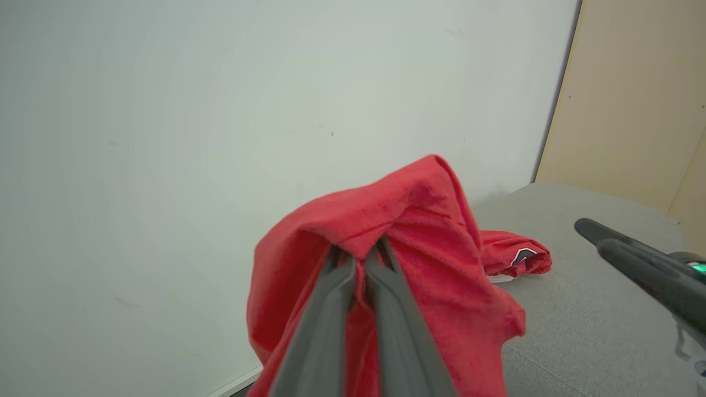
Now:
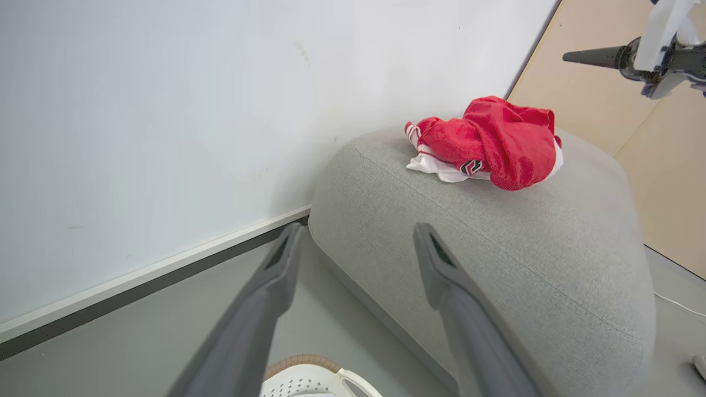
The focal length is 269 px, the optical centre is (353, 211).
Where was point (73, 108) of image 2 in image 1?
[203, 281]
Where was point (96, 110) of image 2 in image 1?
[215, 279]
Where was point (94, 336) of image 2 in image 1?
out of view
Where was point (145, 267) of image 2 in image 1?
[240, 378]
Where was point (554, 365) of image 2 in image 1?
out of view
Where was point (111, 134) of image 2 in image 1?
[223, 290]
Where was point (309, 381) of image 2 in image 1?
out of view
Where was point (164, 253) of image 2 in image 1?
[252, 366]
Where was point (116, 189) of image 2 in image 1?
[224, 324]
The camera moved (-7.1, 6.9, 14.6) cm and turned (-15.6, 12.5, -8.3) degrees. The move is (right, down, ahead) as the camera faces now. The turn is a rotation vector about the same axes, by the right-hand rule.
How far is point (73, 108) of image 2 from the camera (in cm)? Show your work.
Same point in image 1: (203, 281)
Lens distortion: too large to triangulate
Depth by eye ≈ 27.7 cm
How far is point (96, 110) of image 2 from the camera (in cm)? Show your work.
Same point in image 1: (215, 279)
Lens distortion: too large to triangulate
Depth by eye ≈ 29.3 cm
